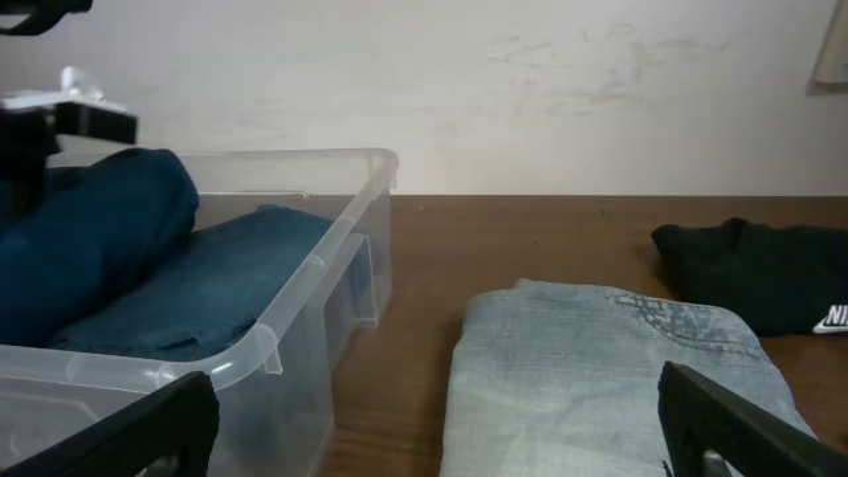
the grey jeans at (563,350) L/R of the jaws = Right.
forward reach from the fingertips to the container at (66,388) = 3 in.
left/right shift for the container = Left 6 in.
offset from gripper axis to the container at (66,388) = Left 6 in, then down 3 in.
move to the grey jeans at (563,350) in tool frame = Right 4 in, then down 4 in, then forward 6 in.
